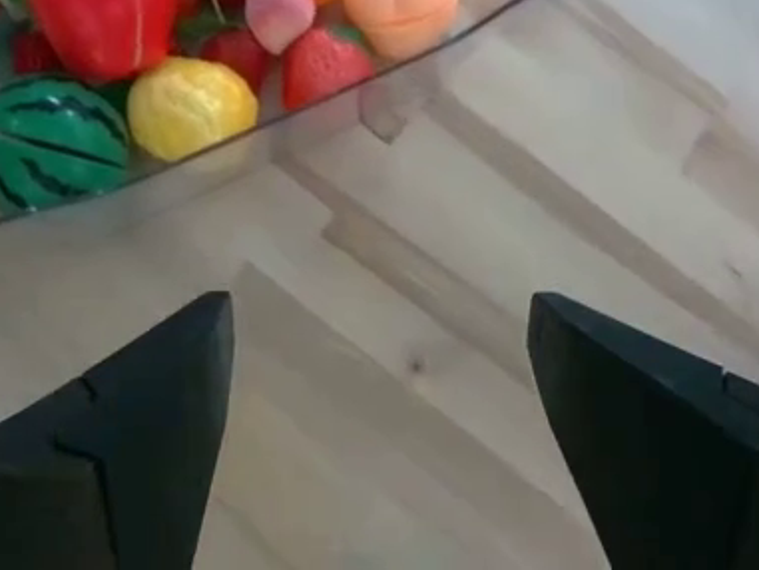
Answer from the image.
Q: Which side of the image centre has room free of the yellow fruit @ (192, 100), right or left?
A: Right
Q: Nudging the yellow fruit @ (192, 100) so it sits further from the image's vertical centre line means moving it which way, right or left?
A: Left
